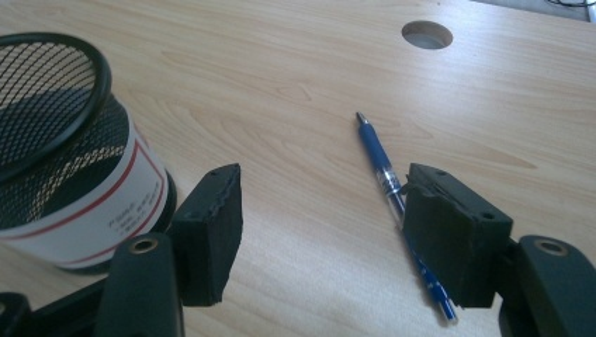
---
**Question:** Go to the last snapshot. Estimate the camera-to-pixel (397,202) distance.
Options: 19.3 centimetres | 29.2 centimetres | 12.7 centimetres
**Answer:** 19.3 centimetres

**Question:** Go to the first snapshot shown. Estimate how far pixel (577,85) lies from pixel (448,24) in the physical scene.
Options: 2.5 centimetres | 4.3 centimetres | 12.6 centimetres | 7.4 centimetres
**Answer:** 12.6 centimetres

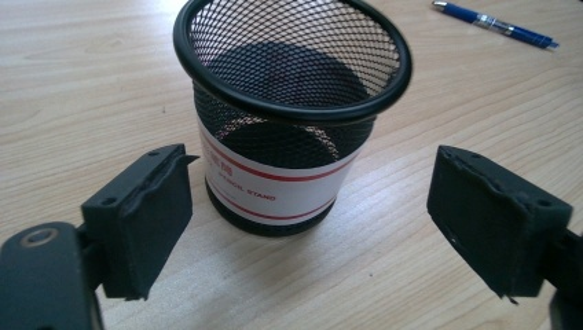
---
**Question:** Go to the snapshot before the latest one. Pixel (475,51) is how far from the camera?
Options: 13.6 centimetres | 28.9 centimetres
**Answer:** 28.9 centimetres

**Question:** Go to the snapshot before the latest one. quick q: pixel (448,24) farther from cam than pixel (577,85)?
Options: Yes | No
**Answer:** Yes

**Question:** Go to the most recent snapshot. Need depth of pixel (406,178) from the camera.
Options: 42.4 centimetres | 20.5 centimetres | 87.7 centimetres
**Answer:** 20.5 centimetres

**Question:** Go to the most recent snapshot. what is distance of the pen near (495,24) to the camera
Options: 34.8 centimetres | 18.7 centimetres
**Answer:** 34.8 centimetres

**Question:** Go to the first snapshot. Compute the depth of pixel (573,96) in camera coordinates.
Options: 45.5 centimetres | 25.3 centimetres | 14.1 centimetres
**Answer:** 25.3 centimetres

